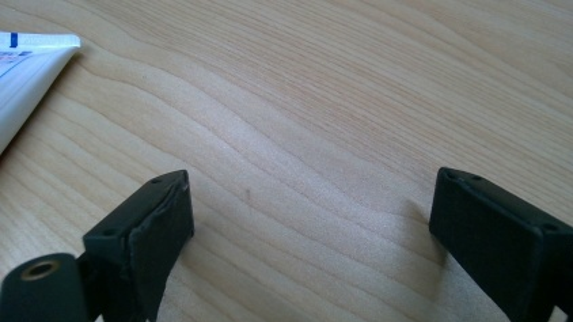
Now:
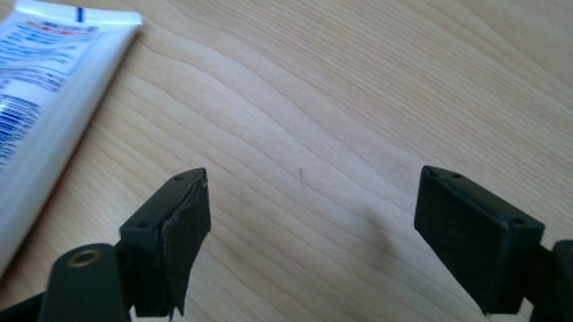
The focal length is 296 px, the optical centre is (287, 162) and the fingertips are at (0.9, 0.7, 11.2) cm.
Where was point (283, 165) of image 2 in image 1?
[227, 186]
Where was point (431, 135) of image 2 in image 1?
[398, 143]
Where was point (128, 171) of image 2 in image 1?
[45, 203]
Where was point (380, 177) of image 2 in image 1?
[342, 193]
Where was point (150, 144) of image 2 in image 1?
[75, 171]
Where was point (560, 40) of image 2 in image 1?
[528, 40]
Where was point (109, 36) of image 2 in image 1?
[38, 57]
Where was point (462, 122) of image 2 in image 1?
[432, 128]
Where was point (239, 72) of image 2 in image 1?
[184, 90]
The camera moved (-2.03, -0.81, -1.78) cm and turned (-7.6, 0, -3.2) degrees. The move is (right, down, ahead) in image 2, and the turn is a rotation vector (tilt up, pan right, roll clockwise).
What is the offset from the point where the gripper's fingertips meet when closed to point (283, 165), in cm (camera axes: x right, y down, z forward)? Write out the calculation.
Match in image 1: (227, 186)
Lens distortion: small
Corrected for the turn = (227, 186) rotated by (7.6, 0, 3.2) degrees = (227, 143)
Disparity in x = 227 - 283 = -56 px
Pixels from centre = 227 - 287 = -60 px
Depth = (focal length * move right - pixels from centre * move ahead) / disparity = (296 * (-2.03) - (-60) * (-1.78)) / (-56) = (-600.88 - 106.8) / (-56) = -707.68 / (-56) = 12.6 cm
Right of the camera = (x - centre x) * depth / focal length = (283 - 287) * 12.6 / 296 = -0.2 cm
Down from the camera = (y - centre y) * depth / focal length = (165 - 162) * 12.6 / 296 = 0.1 cm
From the fingertips = (right, down, depth) - fingertips = (-0.2, 0.1, 12.6) - (0.9, 0.7, 11.2) = (-1.1, -0.6, 1.4) cm
Between the fingers? maybe
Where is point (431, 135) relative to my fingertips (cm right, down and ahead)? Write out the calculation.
Match in image 1: (398, 143)
Lens distortion: small
Corrected for the turn = (398, 143) rotated by (7.6, 0, 3.2) degrees = (402, 109)
Disparity in x = 402 - 431 = -29 px
Pixels from centre = 402 - 287 = 115 px
Depth = (focal length * move right - pixels from centre * move ahead) / disparity = (296 * (-2.03) - 115 * (-1.78)) / (-29) = (-600.88 - (-204.7)) / (-29) = -396.18 / (-29) = 13.7 cm
Right of the camera = (x - centre x) * depth / focal length = (431 - 287) * 13.7 / 296 = 6.7 cm
Down from the camera = (y - centre y) * depth / focal length = (135 - 162) * 13.7 / 296 = -1.2 cm
From the fingertips = (right, down, depth) - fingertips = (6.7, -1.2, 13.7) - (0.9, 0.7, 11.2) = (5.8, -1.9, 2.5) cm
Between the fingers? no
